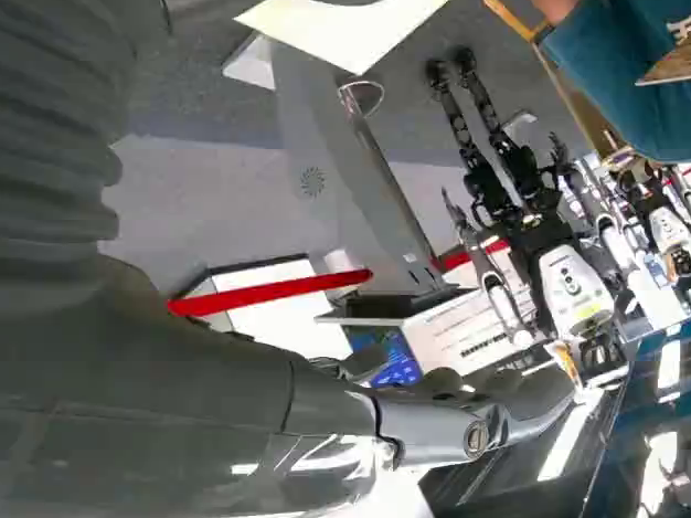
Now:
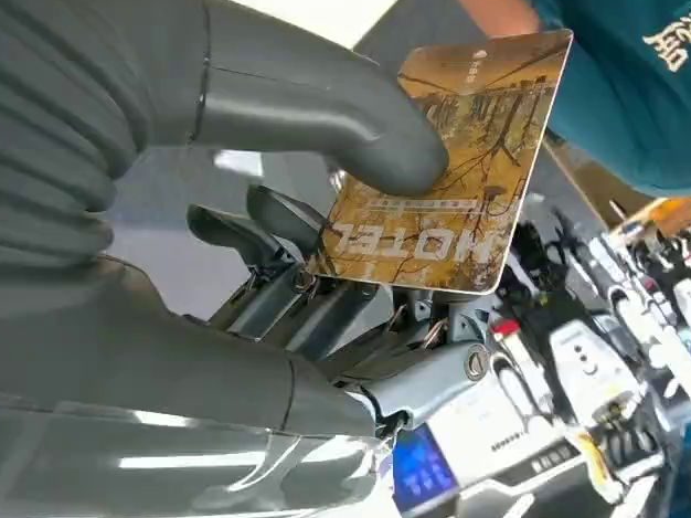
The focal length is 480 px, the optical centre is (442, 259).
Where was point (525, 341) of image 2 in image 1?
[514, 259]
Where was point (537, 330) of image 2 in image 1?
[527, 251]
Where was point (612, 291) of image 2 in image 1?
[599, 218]
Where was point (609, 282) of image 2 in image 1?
[598, 210]
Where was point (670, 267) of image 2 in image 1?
[648, 194]
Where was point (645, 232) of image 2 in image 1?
[634, 163]
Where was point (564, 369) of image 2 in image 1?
[549, 288]
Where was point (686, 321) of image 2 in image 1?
[656, 247]
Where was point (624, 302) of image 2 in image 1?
[609, 229]
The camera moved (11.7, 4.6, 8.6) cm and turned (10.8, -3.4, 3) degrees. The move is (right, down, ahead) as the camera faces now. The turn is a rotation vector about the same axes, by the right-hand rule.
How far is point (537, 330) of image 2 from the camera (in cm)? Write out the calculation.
Same point in image 1: (527, 251)
Lens distortion: small
Corrected for the turn = (527, 251) rotated by (-10.8, 3.4, -3) degrees = (560, 337)
Shift in x = 560 - 537 = 23 px
Pixels from centre = 560 - 442 = 118 px
Depth = (focal length × move right - pixels from centre × move ahead) / shift = (480 × 11.7 - 118 × 8.6) / 23 = (5616 - 1014.8) / 23 = 4601.2 / 23 = 200.1 cm
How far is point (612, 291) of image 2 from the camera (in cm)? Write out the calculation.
Same point in image 1: (599, 218)
Lens distortion: small
Corrected for the turn = (599, 218) rotated by (-10.8, 3.4, -3) degrees = (631, 300)
Shift in x = 631 - 612 = 19 px
Pixels from centre = 631 - 442 = 189 px
Depth = (focal length × move right - pixels from centre × move ahead) / shift = (480 × 11.7 - 189 × 8.6) / 19 = (5616 - 1625.4) / 19 = 3990.6 / 19 = 210.0 cm
